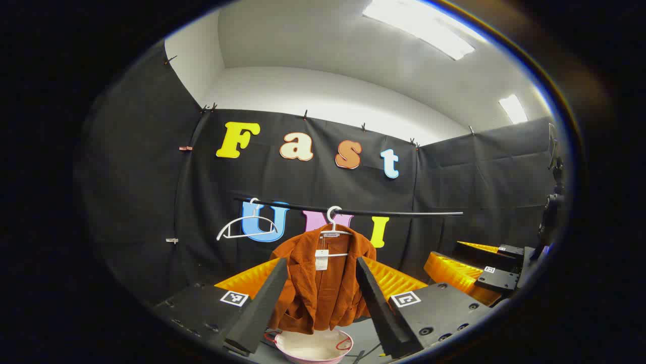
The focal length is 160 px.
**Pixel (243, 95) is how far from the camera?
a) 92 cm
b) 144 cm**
b

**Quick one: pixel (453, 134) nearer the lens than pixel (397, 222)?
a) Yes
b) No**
b

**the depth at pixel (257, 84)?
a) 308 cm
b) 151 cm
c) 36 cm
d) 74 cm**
b

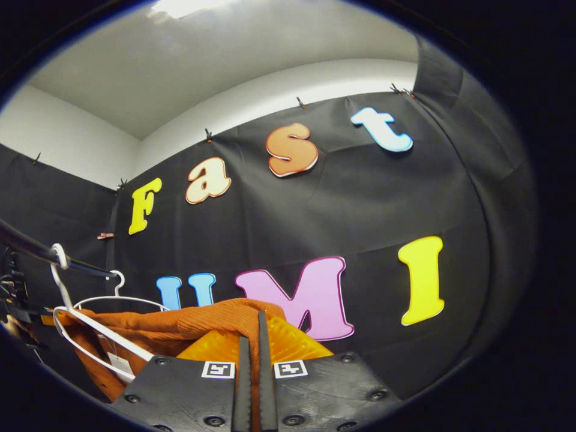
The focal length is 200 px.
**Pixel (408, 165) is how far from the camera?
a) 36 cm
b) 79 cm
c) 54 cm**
c

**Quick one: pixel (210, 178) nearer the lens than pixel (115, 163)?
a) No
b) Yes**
b

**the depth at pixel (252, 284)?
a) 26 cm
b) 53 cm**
b

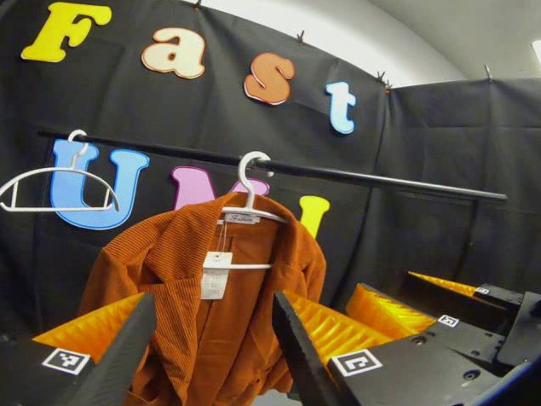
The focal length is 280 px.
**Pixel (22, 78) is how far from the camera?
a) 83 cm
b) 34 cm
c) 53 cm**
c

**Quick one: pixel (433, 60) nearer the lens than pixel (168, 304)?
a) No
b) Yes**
a

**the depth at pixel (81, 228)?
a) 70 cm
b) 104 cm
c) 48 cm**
a

